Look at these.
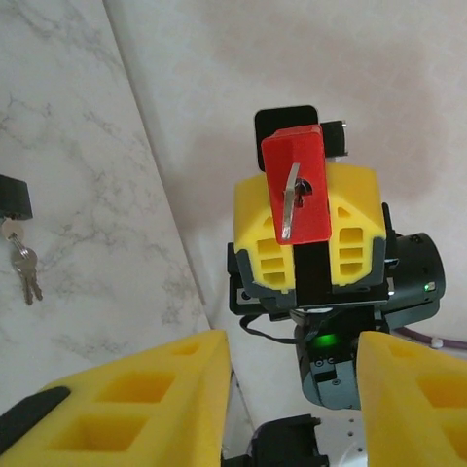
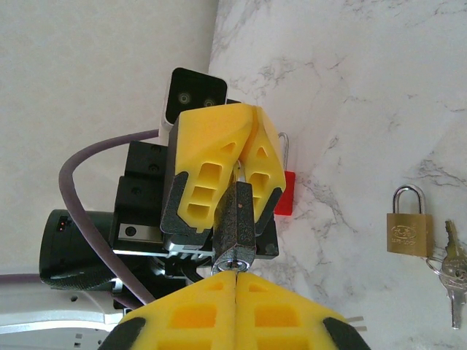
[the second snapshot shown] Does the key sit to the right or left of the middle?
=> right
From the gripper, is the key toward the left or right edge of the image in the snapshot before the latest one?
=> left
